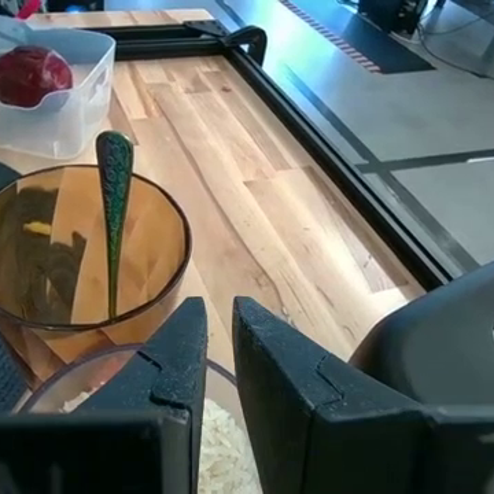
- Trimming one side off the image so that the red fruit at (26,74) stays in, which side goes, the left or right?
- Right
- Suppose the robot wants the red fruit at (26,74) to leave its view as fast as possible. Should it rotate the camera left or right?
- Right
